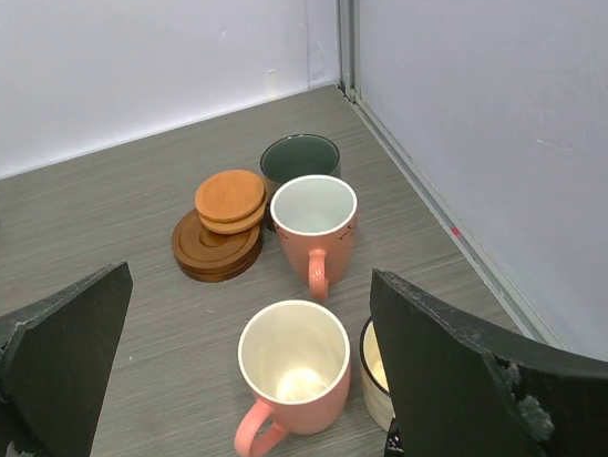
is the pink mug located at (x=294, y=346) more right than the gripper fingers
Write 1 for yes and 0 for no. 1
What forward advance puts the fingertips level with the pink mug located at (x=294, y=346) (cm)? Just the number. 7.9
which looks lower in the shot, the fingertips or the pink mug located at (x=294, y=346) the pink mug located at (x=294, y=346)
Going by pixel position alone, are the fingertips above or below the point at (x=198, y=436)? above
